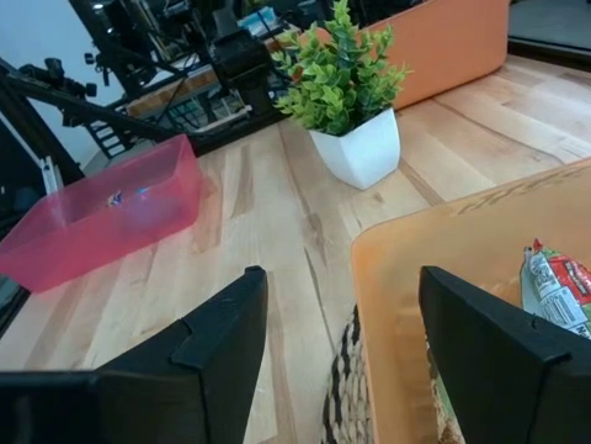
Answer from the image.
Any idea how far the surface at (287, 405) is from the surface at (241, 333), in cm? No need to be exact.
Around 19 cm.
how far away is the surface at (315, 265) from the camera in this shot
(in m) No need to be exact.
0.34 m.
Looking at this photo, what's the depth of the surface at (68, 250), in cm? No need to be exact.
It's 50 cm away.
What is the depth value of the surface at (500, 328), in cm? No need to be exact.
It's 7 cm away.
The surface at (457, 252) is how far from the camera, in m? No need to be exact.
Estimated at 0.23 m.
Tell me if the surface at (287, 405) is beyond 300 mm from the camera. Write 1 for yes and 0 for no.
0
